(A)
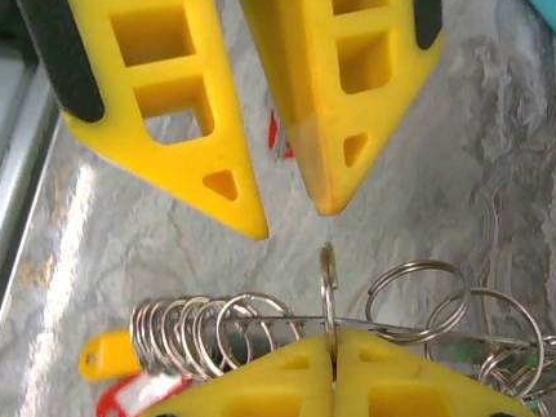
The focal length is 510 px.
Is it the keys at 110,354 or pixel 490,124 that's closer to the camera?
keys at 110,354
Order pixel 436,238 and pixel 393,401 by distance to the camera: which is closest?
pixel 393,401
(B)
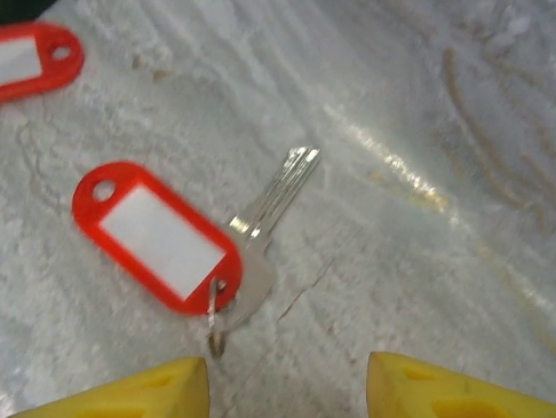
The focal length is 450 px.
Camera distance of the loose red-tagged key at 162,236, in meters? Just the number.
0.111
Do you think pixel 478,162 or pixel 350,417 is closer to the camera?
pixel 350,417
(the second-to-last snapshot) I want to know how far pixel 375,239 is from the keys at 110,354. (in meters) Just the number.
0.153
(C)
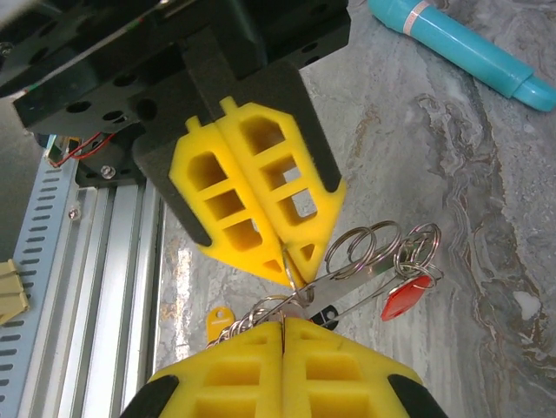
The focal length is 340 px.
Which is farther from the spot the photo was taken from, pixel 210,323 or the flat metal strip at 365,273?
pixel 210,323
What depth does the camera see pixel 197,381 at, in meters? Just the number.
0.063
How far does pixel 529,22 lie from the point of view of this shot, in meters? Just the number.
0.405
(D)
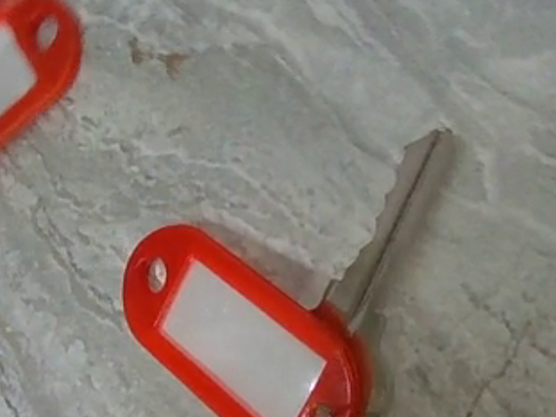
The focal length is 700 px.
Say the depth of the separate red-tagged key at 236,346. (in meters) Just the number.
0.112
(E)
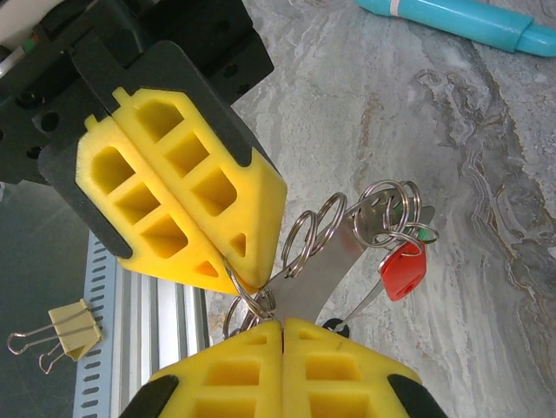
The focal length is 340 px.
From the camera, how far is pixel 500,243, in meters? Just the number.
0.268
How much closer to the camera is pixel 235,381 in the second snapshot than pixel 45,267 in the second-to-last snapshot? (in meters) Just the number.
0.030
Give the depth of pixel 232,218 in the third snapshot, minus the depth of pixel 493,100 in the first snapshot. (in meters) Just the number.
-0.235
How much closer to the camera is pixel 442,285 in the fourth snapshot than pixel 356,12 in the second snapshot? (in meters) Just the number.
0.035
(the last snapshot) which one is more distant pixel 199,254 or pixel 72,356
pixel 72,356
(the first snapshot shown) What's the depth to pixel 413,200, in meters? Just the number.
0.308
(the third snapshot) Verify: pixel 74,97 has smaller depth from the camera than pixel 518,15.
Yes.
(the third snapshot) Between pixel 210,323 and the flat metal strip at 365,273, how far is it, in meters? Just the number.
0.180
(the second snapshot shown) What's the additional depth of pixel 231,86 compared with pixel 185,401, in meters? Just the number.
0.051
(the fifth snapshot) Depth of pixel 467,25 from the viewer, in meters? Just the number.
0.342
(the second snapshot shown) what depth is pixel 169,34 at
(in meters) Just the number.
0.132
